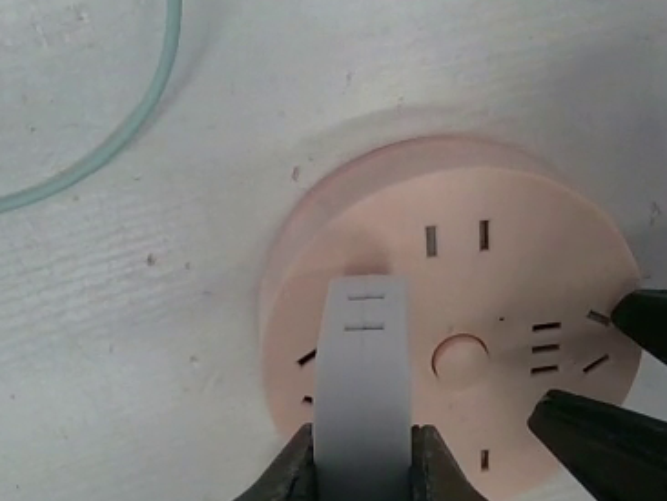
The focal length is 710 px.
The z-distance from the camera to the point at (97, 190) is 0.185 metres.
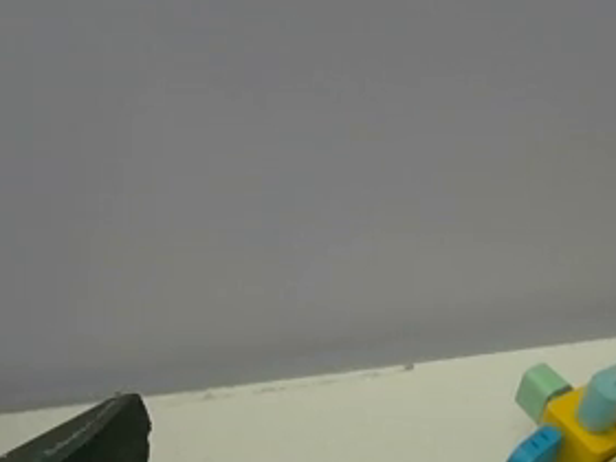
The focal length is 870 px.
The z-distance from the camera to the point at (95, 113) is 0.876 metres.
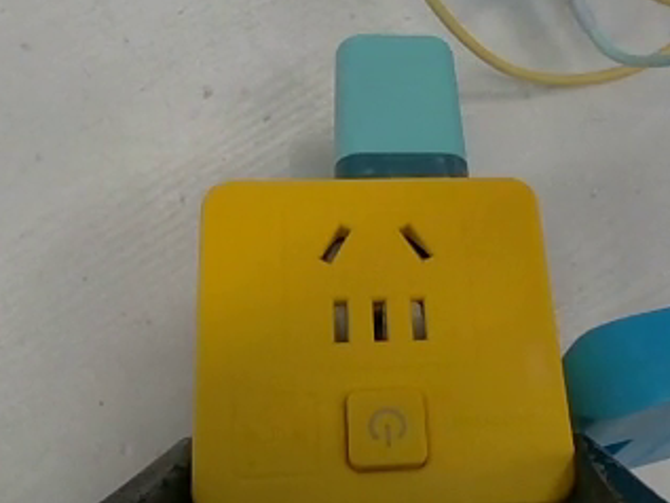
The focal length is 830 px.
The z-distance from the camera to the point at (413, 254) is 0.139 metres.
